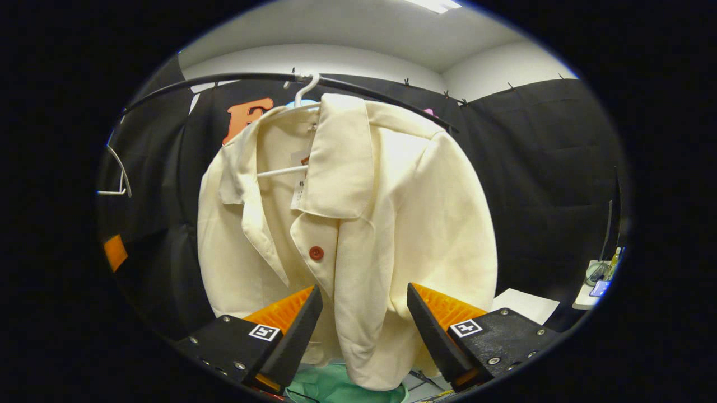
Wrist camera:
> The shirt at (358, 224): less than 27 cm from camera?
yep
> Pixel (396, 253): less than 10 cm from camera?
nope
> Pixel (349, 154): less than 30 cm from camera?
yep
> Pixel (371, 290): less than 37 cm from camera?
yep
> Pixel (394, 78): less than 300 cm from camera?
yep
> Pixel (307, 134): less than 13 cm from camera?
nope
